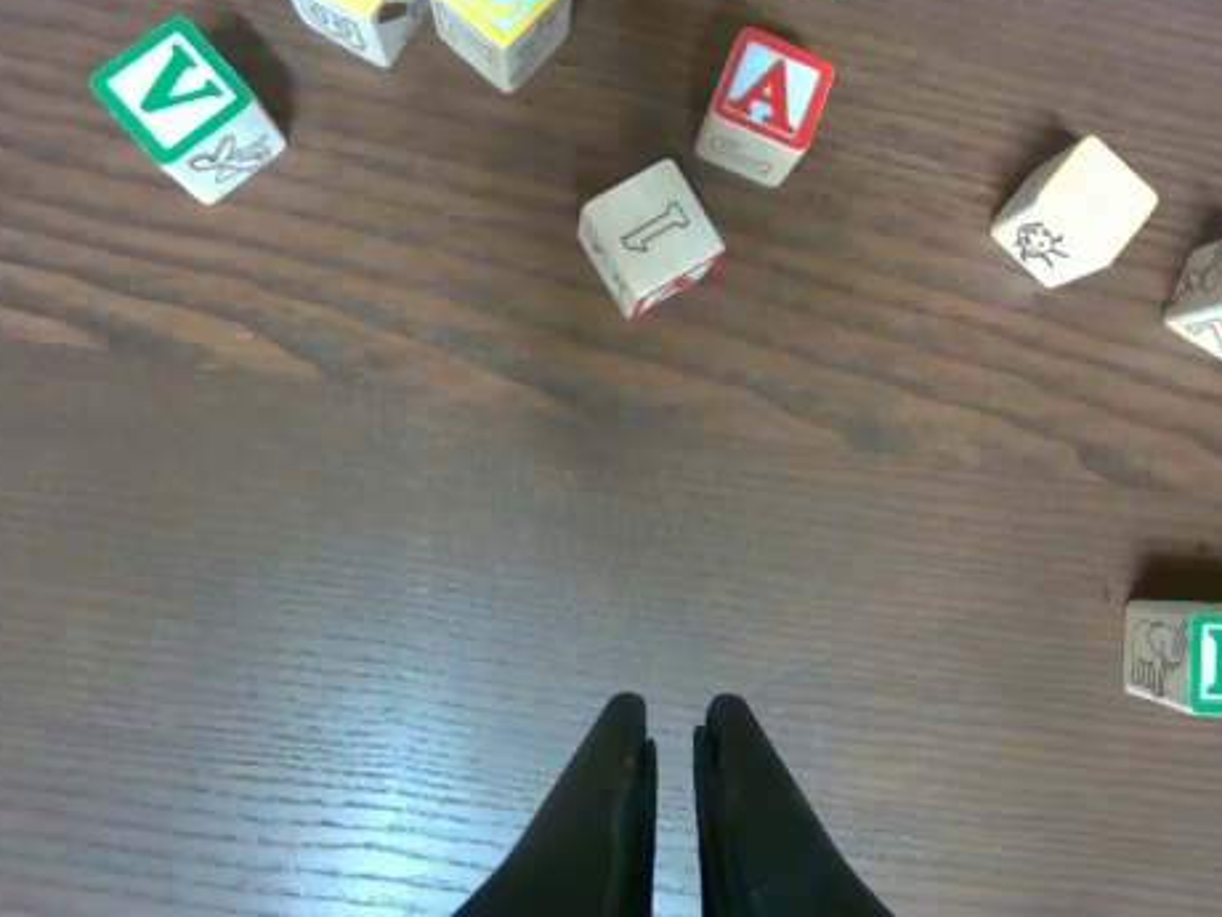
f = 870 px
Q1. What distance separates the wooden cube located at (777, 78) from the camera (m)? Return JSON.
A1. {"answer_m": 0.244}

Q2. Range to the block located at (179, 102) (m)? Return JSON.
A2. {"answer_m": 0.220}

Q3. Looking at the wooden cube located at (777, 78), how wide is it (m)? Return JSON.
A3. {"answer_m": 0.029}

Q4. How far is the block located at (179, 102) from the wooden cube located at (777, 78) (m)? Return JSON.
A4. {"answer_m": 0.159}

